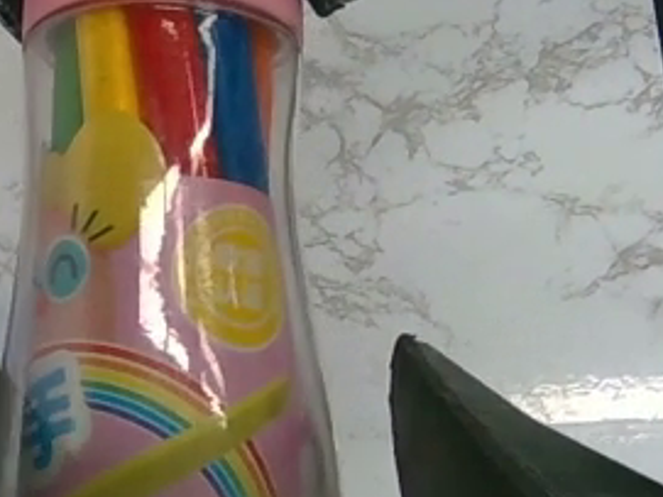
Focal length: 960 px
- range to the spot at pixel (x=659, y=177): 430 millimeters
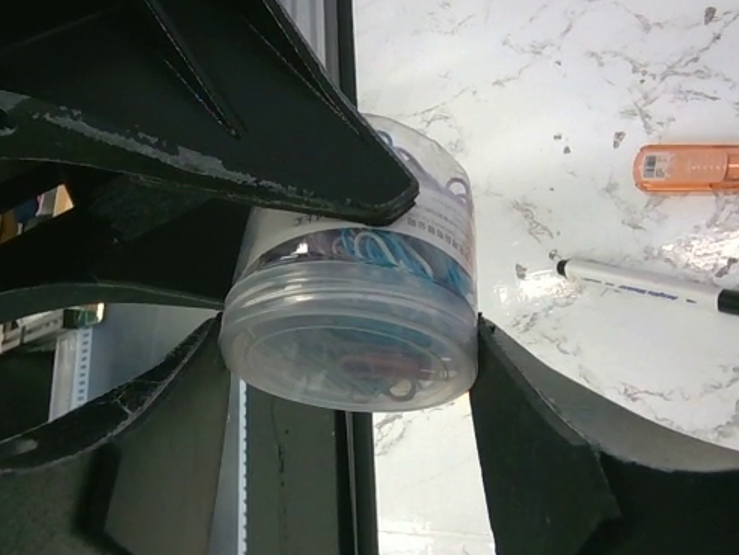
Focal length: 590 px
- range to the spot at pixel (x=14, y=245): 164 millimeters
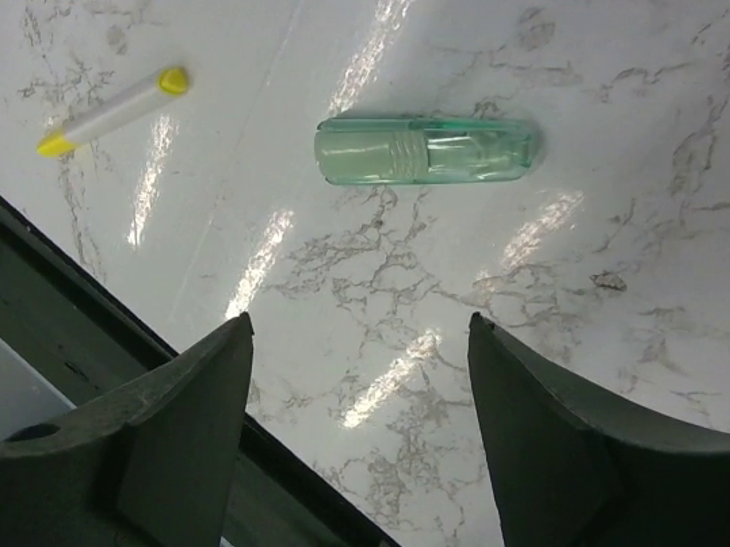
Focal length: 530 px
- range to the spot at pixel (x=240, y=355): 137 millimeters
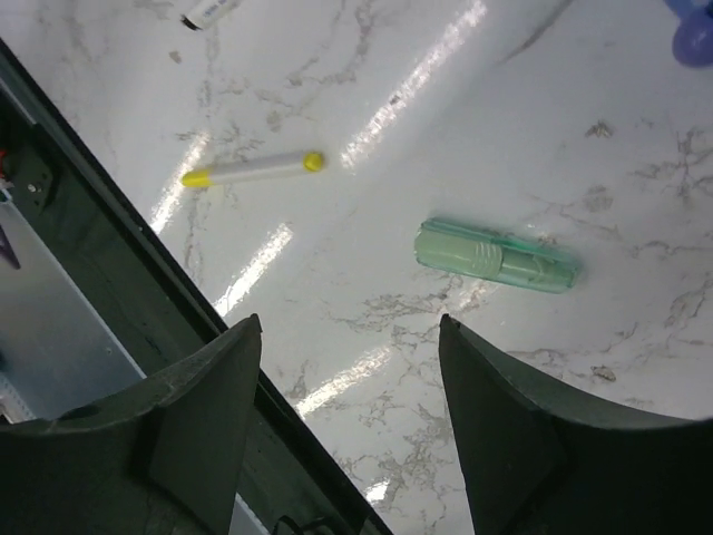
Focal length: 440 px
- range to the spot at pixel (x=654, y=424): 63 millimeters
